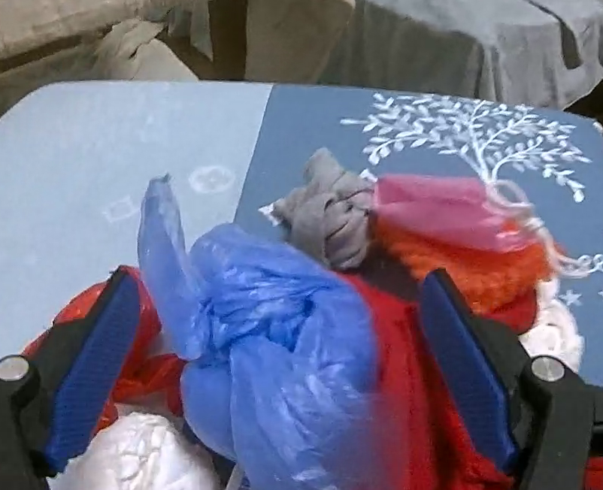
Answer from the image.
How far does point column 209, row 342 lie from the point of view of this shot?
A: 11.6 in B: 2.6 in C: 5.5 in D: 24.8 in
C: 5.5 in
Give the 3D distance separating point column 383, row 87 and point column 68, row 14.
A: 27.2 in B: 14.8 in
A: 27.2 in
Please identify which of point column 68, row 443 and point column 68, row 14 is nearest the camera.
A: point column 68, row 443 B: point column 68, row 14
A: point column 68, row 443
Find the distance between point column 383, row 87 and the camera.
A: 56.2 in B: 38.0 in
B: 38.0 in
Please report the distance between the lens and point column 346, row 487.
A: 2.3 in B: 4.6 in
B: 4.6 in
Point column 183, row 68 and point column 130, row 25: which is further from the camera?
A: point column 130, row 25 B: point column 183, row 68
A: point column 130, row 25
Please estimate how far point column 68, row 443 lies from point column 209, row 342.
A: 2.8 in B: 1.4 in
A: 2.8 in
